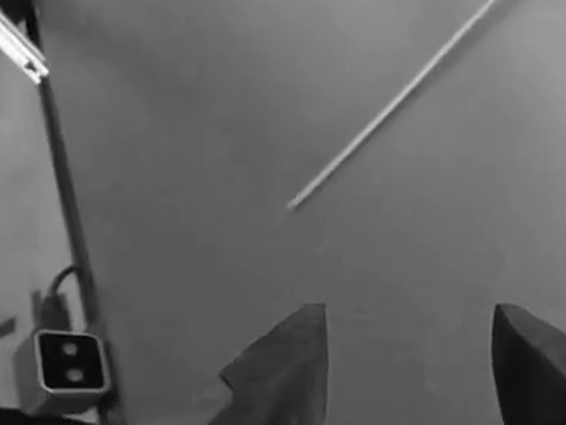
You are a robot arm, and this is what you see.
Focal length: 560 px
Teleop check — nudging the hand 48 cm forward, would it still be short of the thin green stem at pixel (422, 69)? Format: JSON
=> {"value": false}
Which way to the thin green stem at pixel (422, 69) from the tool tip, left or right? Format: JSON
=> {"value": "right"}
